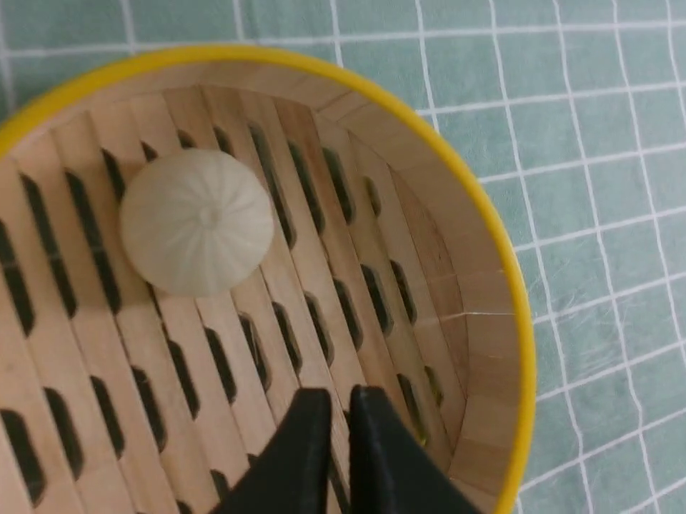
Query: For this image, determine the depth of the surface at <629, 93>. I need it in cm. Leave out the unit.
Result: 38.6
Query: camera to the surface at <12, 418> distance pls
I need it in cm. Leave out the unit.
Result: 21.0
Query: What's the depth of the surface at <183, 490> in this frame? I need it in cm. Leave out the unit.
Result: 22.7
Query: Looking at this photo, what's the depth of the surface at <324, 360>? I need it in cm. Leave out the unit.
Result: 26.0
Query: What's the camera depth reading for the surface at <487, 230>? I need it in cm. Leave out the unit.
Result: 26.2
